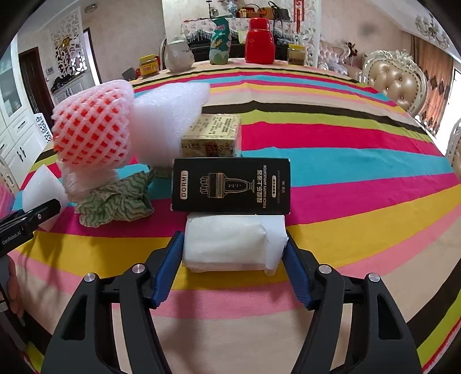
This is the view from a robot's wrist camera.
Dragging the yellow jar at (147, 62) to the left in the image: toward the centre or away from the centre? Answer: away from the centre
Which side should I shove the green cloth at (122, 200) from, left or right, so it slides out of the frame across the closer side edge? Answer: right
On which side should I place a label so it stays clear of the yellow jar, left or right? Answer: right
